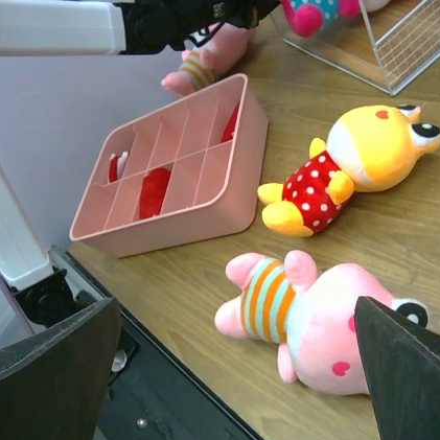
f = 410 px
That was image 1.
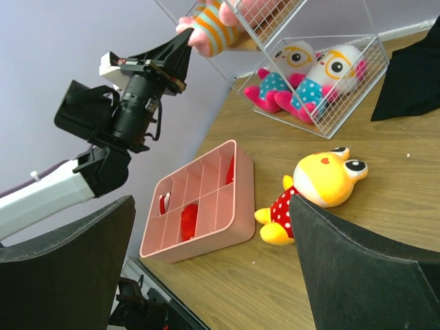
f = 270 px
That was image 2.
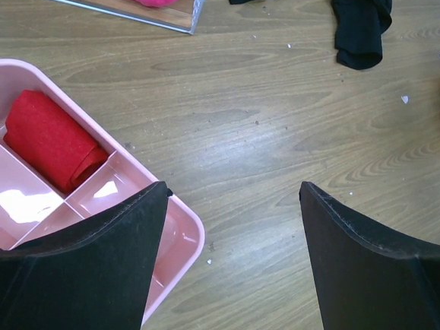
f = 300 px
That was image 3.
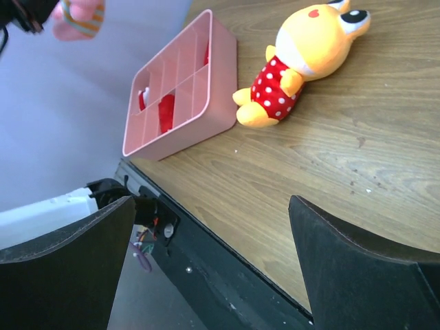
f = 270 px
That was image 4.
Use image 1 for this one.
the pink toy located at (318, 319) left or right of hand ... Right.
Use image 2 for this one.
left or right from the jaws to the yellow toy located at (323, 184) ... Right.
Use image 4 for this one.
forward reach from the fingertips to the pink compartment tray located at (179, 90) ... 39.6 cm.
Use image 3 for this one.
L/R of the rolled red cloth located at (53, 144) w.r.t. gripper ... Left.
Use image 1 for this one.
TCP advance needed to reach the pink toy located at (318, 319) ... 9.7 cm.
